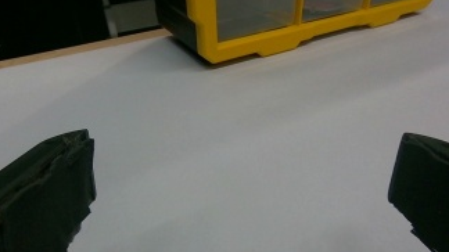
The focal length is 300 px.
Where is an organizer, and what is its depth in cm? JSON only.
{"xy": [240, 10], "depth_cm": 32.9}
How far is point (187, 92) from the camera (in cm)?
30.1
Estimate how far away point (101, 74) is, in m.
0.343
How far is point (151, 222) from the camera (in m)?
0.176
